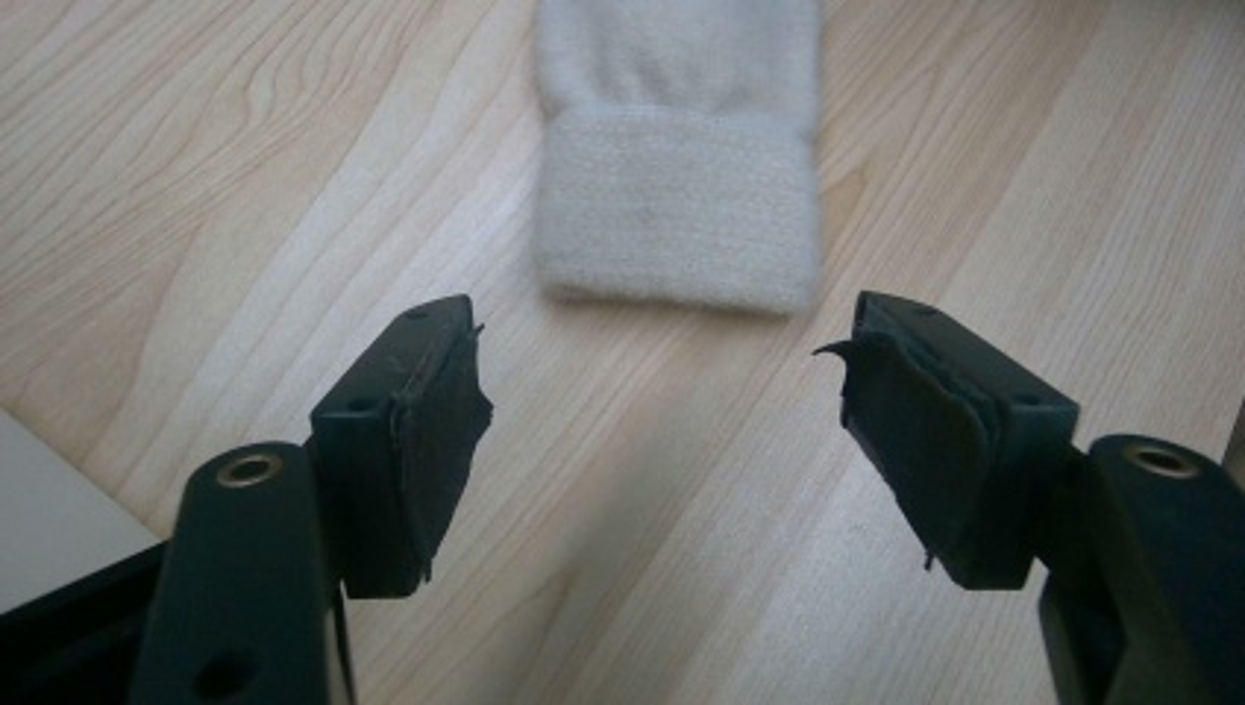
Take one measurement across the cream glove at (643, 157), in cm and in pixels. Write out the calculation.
Actual size ≈ 7.9 cm
Endpoints: (544, 157), (811, 157)
Size in pixels = 811 - 544 = 267 px
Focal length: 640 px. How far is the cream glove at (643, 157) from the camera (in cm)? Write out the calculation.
Depth = focal length · actual size / size in pixels = 640 · 7.9 / 267 = 18.9 cm
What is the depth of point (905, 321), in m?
0.094
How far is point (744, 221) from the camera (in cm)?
17.9
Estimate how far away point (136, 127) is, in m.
0.181
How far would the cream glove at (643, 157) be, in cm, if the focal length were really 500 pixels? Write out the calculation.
Depth = focal length · actual size / size in pixels = 500 · 7.9 / 267 = 14.8 cm
